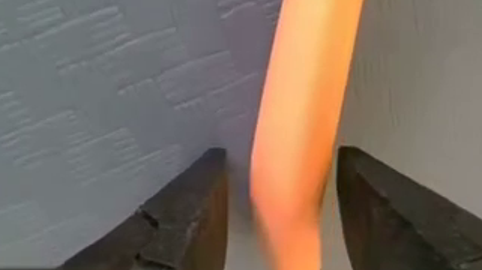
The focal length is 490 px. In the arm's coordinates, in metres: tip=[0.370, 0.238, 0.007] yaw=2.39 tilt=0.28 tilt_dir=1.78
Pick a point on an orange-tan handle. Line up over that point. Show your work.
Orange-tan handle: at (308, 74)
Where the gripper would land: (288, 165)
Gap right in the picture ≈ 0.001 m
Gap up in the picture ≈ 0.025 m
Picture right, in the arm's axes = (cos(yaw), sin(yaw)) = (cos(2.39), sin(2.39)) = (-0.731, 0.683)
Picture up, in the arm's axes = (-sin(yaw), cos(yaw)) = (-0.683, -0.731)
Move = gap right × picture right + gap up × picture up = 0.001 × (-0.731, 0.683) + 0.025 × (-0.683, -0.731) = (-0.018, -0.018) m
Target = tip + move = (0.370, 0.238) + (-0.018, -0.018) = (0.352, 0.220) m
Distance to move = √((-0.018)² + (-0.018)²) = 0.025 m
Lined up before moving (within 0.02 m)? 0.025 ≥ 0.02, so no
